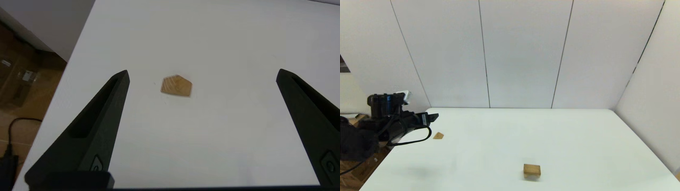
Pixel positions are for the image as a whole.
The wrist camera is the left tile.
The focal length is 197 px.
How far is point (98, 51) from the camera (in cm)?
33.4
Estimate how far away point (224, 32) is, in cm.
36.6
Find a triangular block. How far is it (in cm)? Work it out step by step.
Location: (176, 85)
Endpoints: (162, 82), (192, 87)
Apparent size = √((192 - 162)² + (87 - 82)²) = 30 px
Physical size ≈ 4.9 cm
Depth = focal length × physical size / apparent size = 197 × 4.9 / 30 = 32.2 cm
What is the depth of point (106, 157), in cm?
8.3
